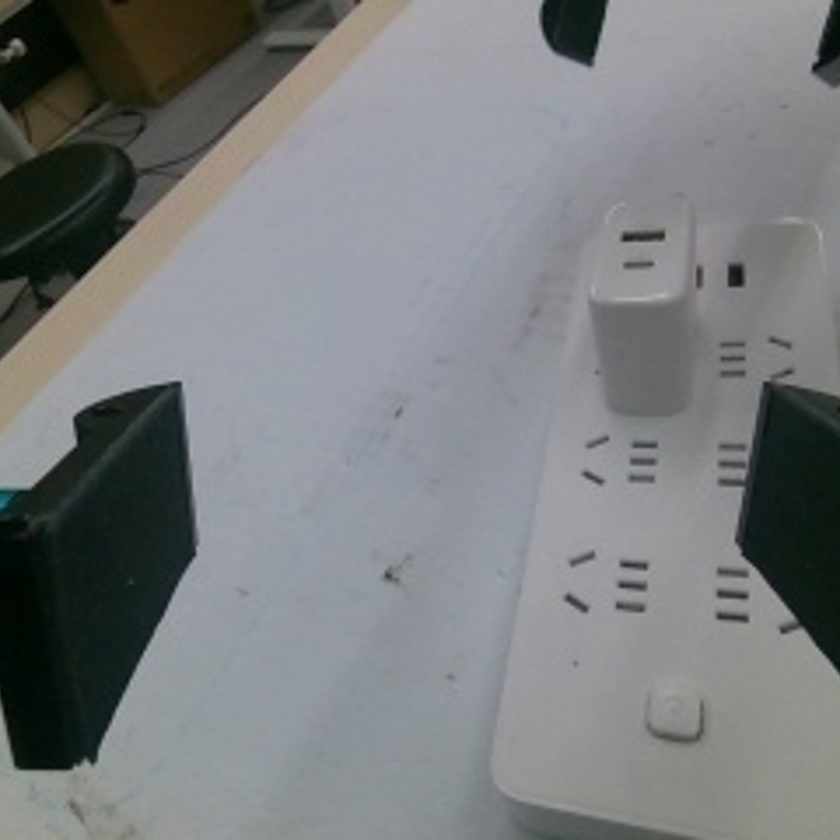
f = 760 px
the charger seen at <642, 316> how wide Roughly 2.7 cm
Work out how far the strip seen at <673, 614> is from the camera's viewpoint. Roughly 19.8 cm
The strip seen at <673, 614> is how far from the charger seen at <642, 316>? Roughly 8.1 cm
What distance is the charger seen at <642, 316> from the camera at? Roughly 21.2 cm
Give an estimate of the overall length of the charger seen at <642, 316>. Roughly 6.3 cm
